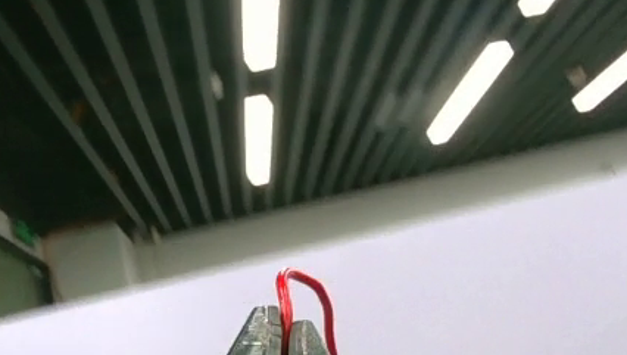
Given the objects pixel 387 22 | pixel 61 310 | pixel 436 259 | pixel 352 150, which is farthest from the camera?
pixel 352 150

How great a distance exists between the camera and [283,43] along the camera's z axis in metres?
2.946

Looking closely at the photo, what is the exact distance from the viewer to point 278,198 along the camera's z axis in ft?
14.769

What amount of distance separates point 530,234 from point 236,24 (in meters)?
2.039

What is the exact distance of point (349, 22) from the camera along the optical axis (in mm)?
2922

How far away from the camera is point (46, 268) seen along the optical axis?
3935mm

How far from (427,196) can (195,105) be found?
2.146m

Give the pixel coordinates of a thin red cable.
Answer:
[286, 298]

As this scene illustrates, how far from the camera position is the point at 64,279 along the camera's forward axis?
3.994m

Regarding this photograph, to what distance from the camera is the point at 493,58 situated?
3.422 m

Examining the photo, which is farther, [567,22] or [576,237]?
[567,22]

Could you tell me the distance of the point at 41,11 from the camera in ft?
7.181

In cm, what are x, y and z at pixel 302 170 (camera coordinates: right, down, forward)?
(-7.7, -4.1, 423.3)

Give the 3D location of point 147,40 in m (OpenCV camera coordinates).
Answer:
(-0.669, -0.546, 2.607)

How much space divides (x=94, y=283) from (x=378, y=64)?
7.384 feet

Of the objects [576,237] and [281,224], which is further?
[281,224]

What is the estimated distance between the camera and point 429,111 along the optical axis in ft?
12.746

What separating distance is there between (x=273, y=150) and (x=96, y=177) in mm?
1044
